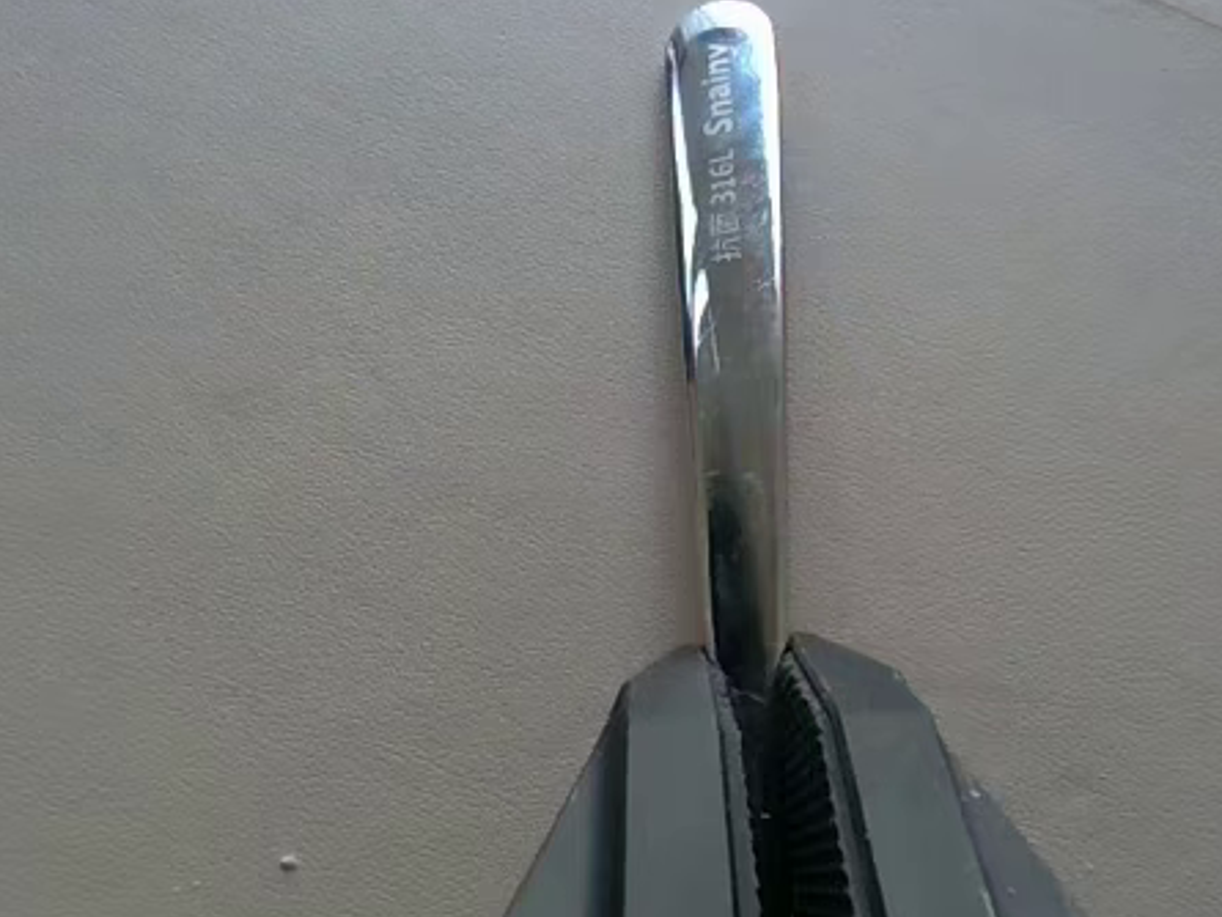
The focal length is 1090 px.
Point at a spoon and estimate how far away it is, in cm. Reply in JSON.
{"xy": [726, 325], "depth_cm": 11.0}
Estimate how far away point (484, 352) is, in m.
0.113
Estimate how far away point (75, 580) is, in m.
0.106
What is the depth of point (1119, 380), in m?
0.112
